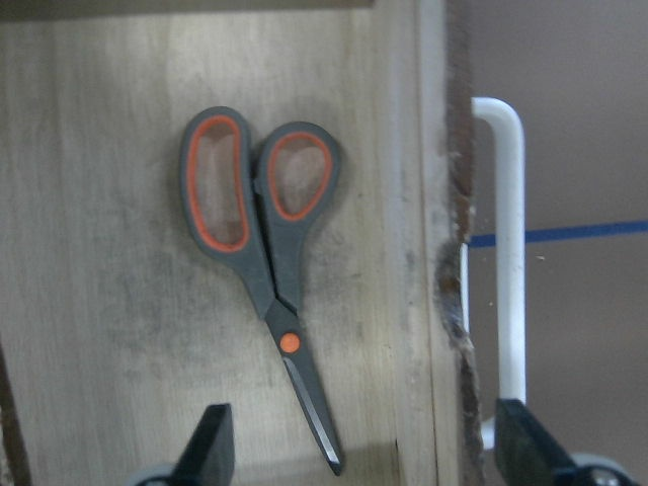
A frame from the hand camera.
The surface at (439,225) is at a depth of 18.6 cm.
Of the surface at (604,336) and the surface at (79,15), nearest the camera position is the surface at (79,15).
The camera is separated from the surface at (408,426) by 23.9 cm.
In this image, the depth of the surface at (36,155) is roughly 22.0 cm.
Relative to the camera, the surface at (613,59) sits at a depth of 35.2 cm.
